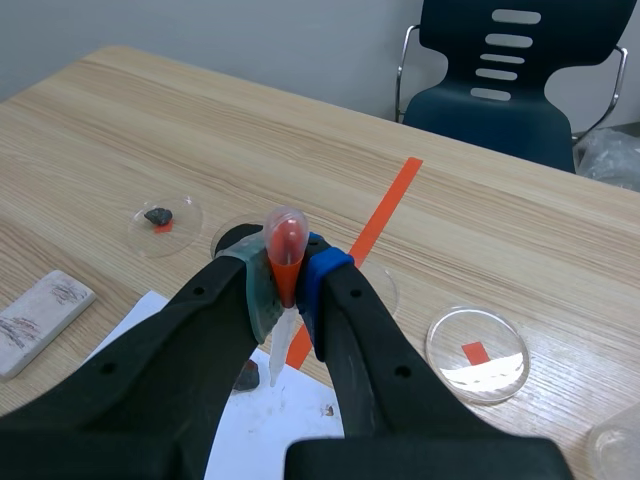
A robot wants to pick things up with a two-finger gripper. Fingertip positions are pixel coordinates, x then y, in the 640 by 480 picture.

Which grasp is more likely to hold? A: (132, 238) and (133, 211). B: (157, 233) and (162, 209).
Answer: B

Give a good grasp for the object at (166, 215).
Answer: [[154, 235], [166, 205]]

